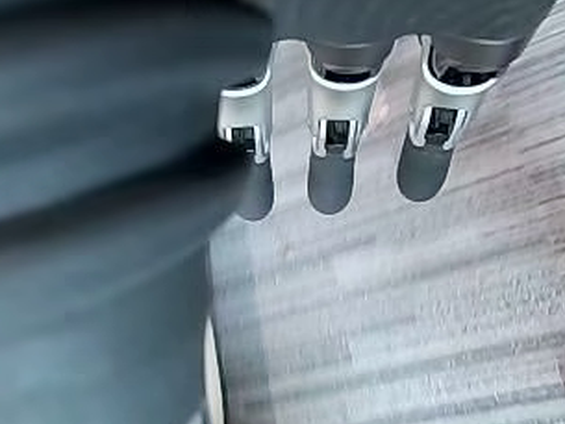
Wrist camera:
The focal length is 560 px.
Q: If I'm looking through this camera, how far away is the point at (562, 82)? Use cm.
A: 56.7 cm.
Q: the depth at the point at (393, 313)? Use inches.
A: 23.8 in.
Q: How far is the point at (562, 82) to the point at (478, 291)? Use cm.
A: 22.4 cm.
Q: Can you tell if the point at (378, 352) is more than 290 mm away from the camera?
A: Yes.
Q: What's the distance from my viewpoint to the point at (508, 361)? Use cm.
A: 53.6 cm.
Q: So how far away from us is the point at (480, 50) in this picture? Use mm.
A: 115 mm.
